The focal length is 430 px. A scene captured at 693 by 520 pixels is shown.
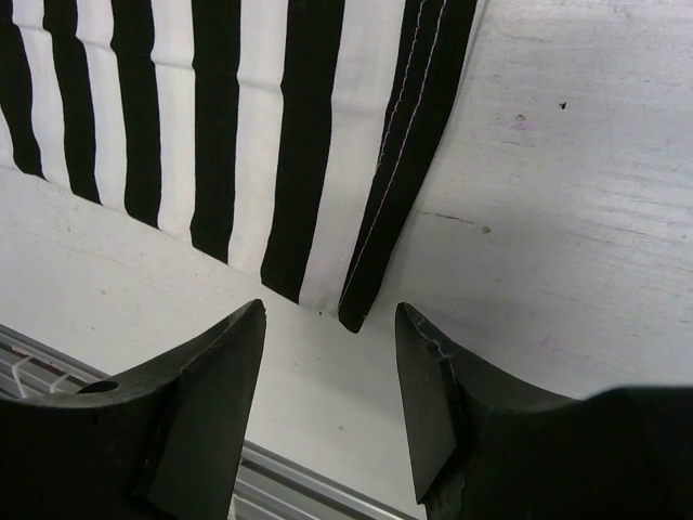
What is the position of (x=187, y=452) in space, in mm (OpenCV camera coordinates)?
(-30, 35, 79)

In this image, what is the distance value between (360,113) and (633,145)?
0.256 ft

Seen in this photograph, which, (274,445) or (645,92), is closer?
(645,92)

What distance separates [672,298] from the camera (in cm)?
12.1

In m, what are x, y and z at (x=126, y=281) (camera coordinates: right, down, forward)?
(-0.119, 0.008, 0.227)

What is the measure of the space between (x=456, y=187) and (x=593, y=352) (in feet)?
0.230

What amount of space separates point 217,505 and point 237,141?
0.399ft

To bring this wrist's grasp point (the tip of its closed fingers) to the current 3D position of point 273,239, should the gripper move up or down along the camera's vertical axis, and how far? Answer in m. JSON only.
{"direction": "up", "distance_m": 0.027}

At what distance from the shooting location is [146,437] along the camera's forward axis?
63 millimetres

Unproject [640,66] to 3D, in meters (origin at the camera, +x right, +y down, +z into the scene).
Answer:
(0.072, -0.049, 0.103)

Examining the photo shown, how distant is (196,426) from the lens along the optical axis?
8.3 centimetres

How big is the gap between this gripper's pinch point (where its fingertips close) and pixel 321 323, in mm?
33

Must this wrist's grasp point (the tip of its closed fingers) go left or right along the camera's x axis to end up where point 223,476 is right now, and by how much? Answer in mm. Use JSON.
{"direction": "left", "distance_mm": 23}

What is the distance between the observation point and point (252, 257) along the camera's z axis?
182mm

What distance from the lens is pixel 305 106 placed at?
14.4 centimetres

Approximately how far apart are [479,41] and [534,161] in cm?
3.7

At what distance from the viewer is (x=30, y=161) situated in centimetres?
21.9

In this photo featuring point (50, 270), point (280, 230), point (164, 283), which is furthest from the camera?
point (50, 270)

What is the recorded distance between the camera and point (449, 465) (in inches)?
2.83

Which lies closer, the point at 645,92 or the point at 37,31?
the point at 645,92

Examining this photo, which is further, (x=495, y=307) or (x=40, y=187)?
(x=40, y=187)

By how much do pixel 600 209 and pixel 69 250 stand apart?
258mm

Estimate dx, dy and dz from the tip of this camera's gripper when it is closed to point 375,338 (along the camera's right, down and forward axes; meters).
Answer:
(0.018, 0.013, 0.023)

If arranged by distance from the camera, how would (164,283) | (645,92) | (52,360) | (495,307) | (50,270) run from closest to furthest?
(645,92) → (495,307) → (164,283) → (50,270) → (52,360)

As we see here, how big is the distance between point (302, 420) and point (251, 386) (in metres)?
0.094

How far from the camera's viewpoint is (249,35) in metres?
0.142

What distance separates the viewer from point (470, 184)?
0.132m
